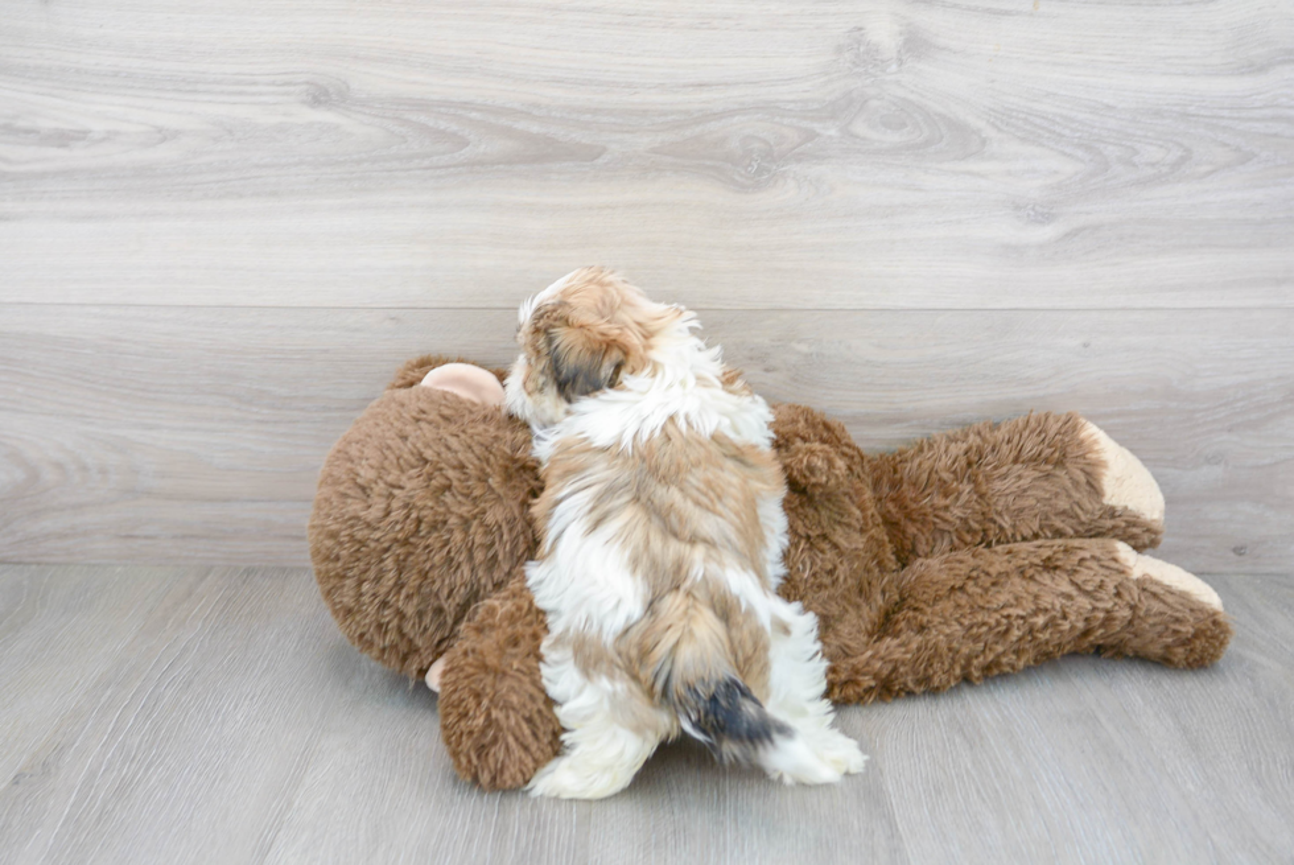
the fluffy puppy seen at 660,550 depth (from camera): 71 cm
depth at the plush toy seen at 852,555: 83 cm
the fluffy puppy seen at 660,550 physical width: 15 cm
